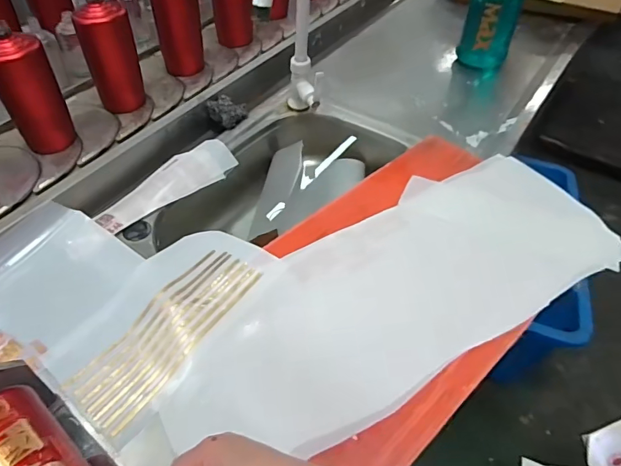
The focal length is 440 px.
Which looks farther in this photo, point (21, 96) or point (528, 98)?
point (528, 98)

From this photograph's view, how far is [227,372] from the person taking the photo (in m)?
0.469

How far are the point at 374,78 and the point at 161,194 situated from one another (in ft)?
1.778

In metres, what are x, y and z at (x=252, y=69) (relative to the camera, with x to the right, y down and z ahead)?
(-0.112, -0.314, 0.818)

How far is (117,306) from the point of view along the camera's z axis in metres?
0.525

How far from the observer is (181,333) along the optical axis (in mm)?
495

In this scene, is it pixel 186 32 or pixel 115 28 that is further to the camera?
pixel 186 32

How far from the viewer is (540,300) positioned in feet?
1.735

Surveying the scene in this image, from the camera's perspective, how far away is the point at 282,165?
758 millimetres

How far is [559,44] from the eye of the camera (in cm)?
96.9

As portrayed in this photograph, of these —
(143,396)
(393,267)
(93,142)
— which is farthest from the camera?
(93,142)

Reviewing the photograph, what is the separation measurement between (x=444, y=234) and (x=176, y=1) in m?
0.586

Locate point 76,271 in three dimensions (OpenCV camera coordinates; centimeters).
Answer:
(-29.9, 4.9, 54.2)

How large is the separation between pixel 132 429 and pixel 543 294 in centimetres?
45.9

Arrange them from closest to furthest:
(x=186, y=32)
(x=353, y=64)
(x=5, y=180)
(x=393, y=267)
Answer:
(x=393, y=267) → (x=5, y=180) → (x=186, y=32) → (x=353, y=64)

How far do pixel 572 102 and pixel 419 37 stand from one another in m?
1.128

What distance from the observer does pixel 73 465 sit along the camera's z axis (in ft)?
1.020

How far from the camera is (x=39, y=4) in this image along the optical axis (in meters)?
0.785

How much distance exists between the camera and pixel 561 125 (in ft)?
6.108

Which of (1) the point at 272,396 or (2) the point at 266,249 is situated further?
(2) the point at 266,249

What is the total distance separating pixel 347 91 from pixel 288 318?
555 millimetres

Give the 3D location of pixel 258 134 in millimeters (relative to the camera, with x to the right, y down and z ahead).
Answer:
(-92, -173, 761)

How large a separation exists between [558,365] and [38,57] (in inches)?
53.09
